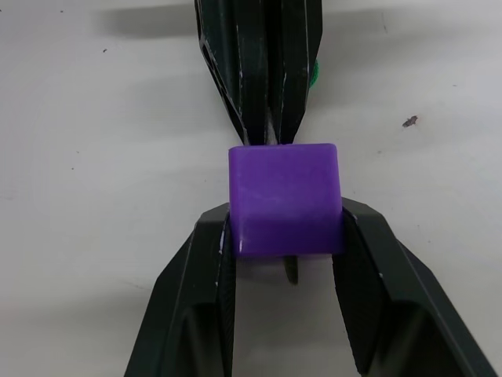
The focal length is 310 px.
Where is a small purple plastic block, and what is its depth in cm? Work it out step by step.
Pixel: (285, 186)
Opposite edges: (230, 202), (340, 198)
Size in pixels = sqrt((340 - 230)**2 + (202 - 198)**2) = 110 px
True size ~ 2.9 cm
Distance = focal length * true size / size in pixels = 310 * 2.9 / 110 = 8.2 cm
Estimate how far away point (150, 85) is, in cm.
12.0
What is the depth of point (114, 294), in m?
0.095
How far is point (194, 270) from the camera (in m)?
0.064
